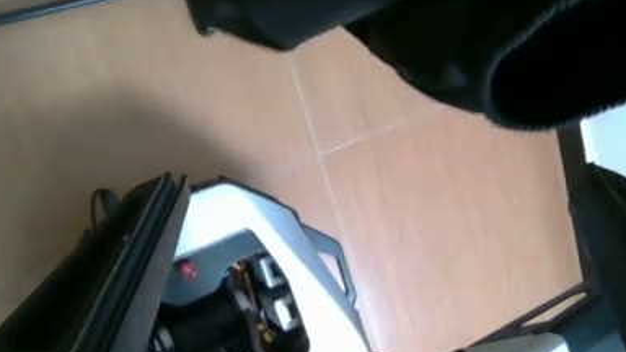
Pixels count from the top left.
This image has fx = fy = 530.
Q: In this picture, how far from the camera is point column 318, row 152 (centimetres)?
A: 130.9 centimetres.
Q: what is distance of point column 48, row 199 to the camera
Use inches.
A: 41.5 inches.
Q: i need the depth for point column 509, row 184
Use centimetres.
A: 159.4 centimetres.
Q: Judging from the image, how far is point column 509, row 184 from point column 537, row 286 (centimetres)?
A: 36.1 centimetres.
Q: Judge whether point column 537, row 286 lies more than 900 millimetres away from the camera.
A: Yes.
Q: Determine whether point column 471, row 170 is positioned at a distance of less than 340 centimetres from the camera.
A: Yes.
